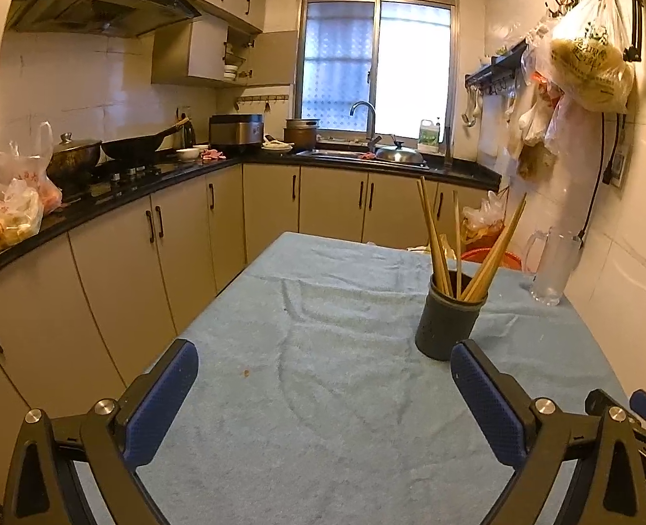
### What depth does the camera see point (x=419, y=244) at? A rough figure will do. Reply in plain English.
That's 1.6 meters.

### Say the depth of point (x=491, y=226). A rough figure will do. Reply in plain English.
Estimated at 1.2 meters.

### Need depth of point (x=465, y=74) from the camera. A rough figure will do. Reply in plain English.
I'd say 1.5 meters.

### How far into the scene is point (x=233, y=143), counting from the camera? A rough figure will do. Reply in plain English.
About 1.5 meters.

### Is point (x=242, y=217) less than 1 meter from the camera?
no

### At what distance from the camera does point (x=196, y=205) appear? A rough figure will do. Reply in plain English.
About 1.3 meters.

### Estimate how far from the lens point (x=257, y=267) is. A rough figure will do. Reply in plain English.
Somewhere near 0.6 meters.

